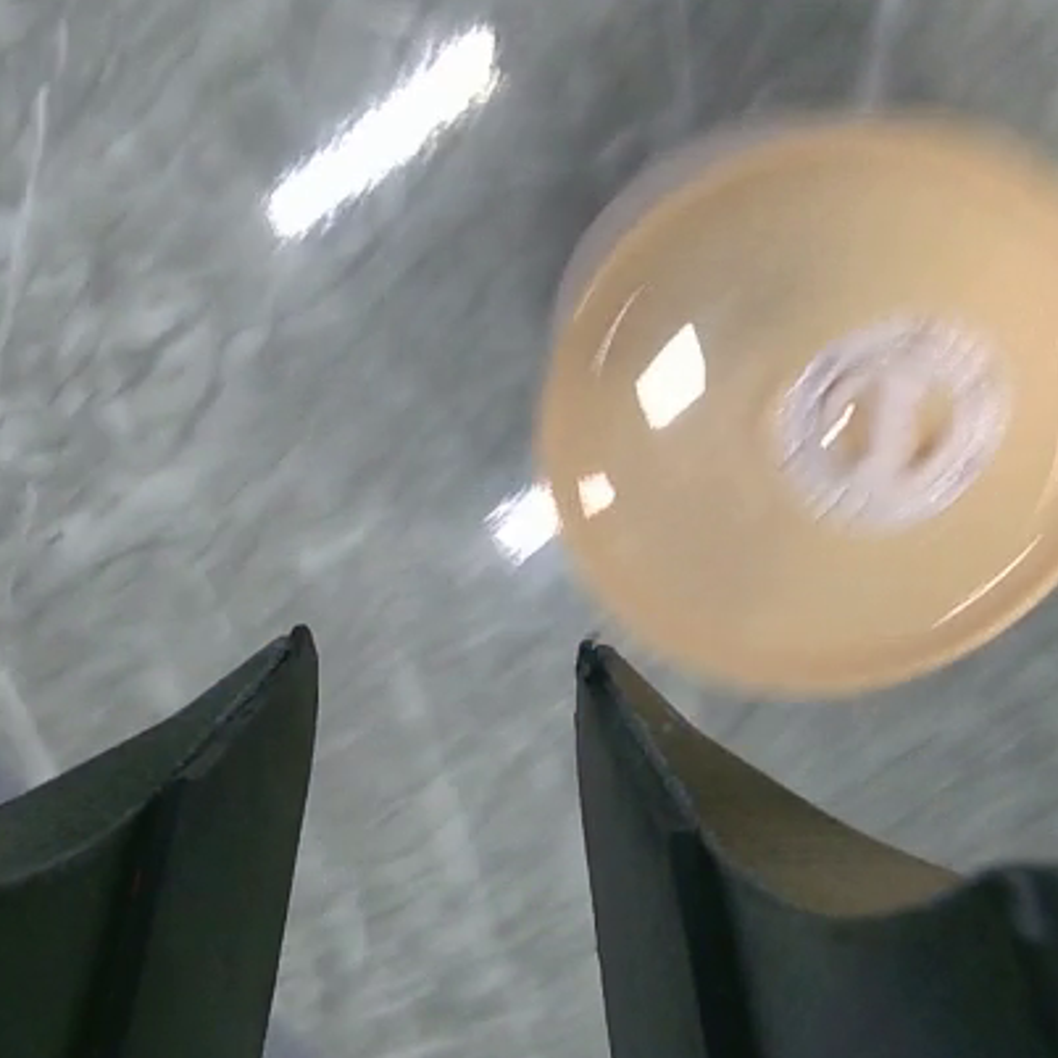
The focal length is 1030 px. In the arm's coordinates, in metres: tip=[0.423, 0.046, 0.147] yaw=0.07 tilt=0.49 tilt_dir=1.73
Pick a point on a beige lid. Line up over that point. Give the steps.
Beige lid: pixel (854, 369)
Spot straight below the gripper: (496, 410)
Gap right in the image ≈ 0.071 m
Gap up in the image ≈ 0.029 m
Image right, in the arm's axes = (cos(yaw), sin(yaw)) = (cos(0.07), sin(0.07)) = (0.998, 0.070)
Image up, in the arm's axes = (-sin(yaw), cos(yaw)) = (-0.070, 0.998)
Move = gap right * image right + gap up * image up = 0.071 * (0.998, 0.070) + 0.029 * (-0.070, 0.998) = (0.069, 0.034) m
Target = tip + move = (0.423, 0.046) + (0.069, 0.034) = (0.492, 0.080) m
Distance to move = sqrt(0.069^2 + 0.034^2) = 0.077 m
Already lined up (within 0.02 m)? 0.077 >= 0.02, so no
